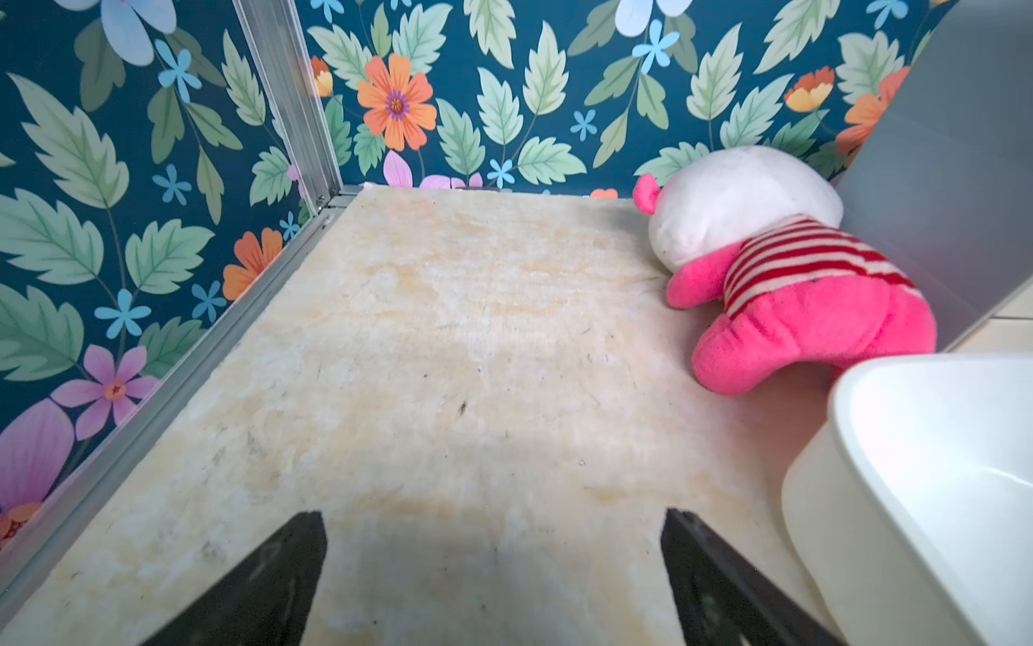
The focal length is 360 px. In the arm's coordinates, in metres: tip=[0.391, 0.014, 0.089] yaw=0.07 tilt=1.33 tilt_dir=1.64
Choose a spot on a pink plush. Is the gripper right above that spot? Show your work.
Pink plush: at (819, 301)
Going straight down, the gripper lands at: (502, 611)
Offset right in the picture ≈ 0.154 m
Offset up in the picture ≈ 0.098 m
Picture right, in the arm's axes = (cos(yaw), sin(yaw)) = (cos(0.07), sin(0.07)) = (0.998, 0.070)
Picture up, in the arm's axes = (-sin(yaw), cos(yaw)) = (-0.070, 0.998)
Move = offset right · picture right + offset up · picture up = 0.154 · (0.998, 0.070) + 0.098 · (-0.070, 0.998) = (0.147, 0.109) m
Goal = tip + move = (0.391, 0.014) + (0.147, 0.109) = (0.538, 0.123) m
Length of the move = √(0.147² + 0.109²) = 0.183 m
Lined up (within 0.02 m)? 0.183 ≥ 0.02, so no
